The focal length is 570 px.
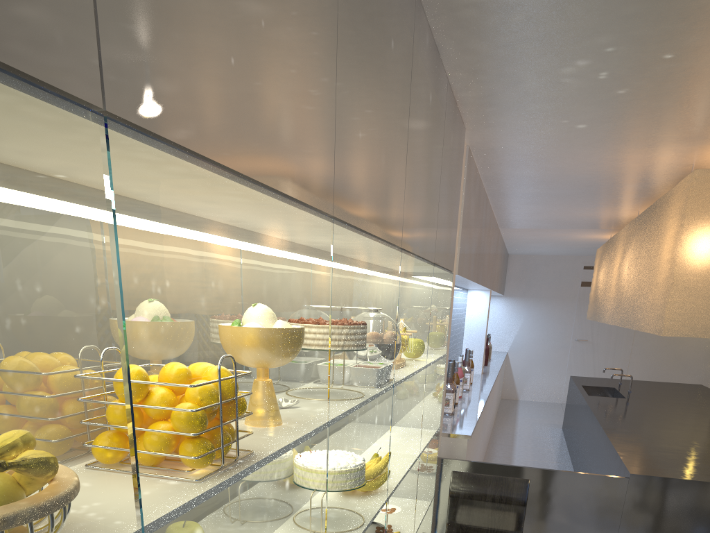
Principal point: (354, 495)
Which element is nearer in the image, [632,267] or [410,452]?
[410,452]

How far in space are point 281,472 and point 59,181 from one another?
0.32m

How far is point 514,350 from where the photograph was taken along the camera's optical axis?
5.11 meters

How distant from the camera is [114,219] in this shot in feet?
0.94

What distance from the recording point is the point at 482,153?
1.64 m

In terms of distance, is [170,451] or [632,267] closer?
[170,451]

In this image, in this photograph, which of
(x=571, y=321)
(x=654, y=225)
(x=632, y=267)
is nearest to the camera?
(x=654, y=225)

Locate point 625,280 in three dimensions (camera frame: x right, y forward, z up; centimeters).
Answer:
(110, 232, 88)

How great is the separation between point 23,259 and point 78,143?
0.06m

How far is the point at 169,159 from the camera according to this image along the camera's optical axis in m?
0.32

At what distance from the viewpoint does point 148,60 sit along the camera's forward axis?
11.6 inches

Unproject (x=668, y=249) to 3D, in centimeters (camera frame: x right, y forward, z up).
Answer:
(91, 167, 72)

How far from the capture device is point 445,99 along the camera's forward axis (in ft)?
3.64

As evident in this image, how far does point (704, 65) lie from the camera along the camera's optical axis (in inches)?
39.6

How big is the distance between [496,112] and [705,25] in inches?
19.6

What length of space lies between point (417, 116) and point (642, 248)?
1530 mm

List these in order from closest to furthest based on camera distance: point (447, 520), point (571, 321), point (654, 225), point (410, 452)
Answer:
1. point (410, 452)
2. point (447, 520)
3. point (654, 225)
4. point (571, 321)

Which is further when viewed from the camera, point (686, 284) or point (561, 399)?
point (561, 399)

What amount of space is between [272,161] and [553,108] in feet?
3.68

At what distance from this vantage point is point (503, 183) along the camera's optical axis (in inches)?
80.4

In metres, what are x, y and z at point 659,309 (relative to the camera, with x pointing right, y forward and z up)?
(0.89, 1.67, 0.55)

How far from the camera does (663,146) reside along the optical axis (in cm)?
151

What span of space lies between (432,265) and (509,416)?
3.43 metres
